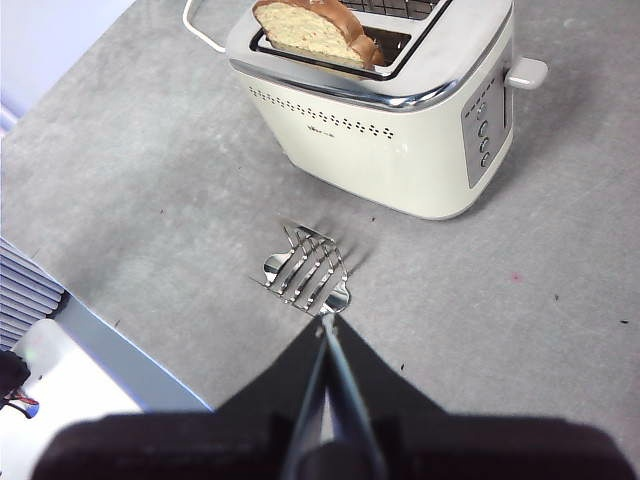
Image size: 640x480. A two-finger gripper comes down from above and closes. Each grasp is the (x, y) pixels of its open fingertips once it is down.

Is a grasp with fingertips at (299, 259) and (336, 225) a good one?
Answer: Yes

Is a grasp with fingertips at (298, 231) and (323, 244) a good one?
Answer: No

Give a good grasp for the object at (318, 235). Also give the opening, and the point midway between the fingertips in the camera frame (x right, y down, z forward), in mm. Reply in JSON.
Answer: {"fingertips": [[307, 251], [322, 230]], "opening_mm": 30, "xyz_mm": [-14, 3, 498]}

